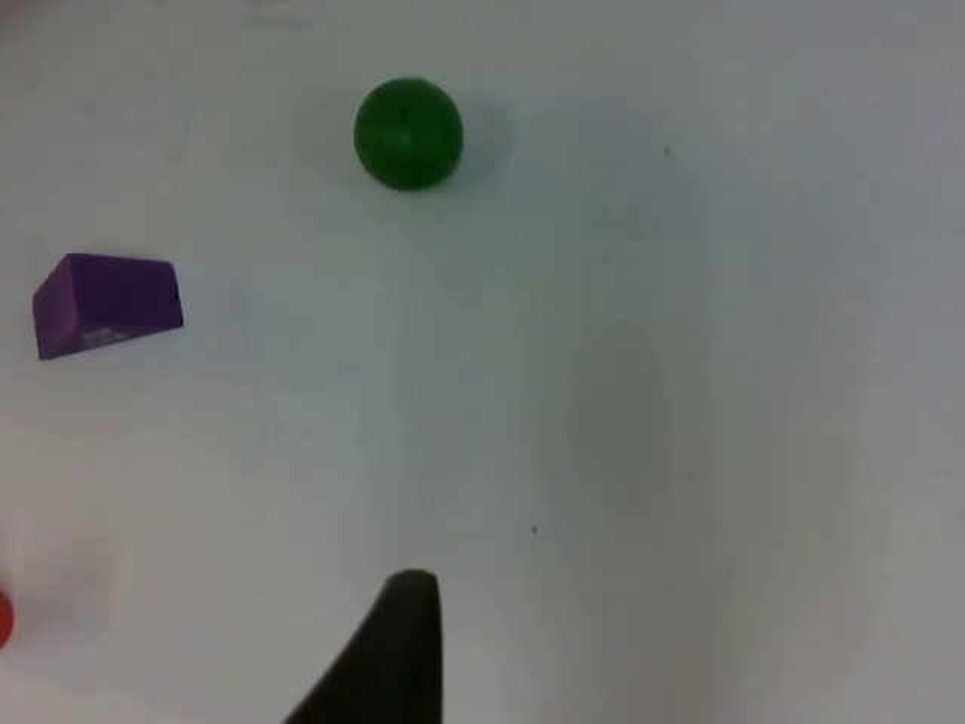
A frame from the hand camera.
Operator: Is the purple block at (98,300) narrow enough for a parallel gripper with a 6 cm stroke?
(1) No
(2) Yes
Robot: (2) Yes
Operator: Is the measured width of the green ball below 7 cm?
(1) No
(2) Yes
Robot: (2) Yes
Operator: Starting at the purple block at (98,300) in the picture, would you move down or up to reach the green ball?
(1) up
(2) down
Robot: (1) up
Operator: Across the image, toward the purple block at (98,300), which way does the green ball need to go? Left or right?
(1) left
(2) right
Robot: (1) left
